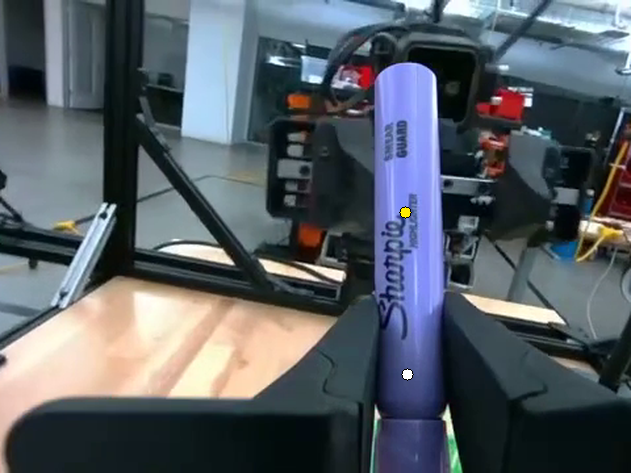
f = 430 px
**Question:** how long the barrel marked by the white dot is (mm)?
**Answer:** 87 millimetres

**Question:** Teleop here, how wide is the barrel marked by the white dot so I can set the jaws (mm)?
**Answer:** 16 millimetres

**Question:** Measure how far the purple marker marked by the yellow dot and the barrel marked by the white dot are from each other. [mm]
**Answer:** 38 millimetres

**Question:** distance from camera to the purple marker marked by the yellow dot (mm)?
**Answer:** 104 millimetres

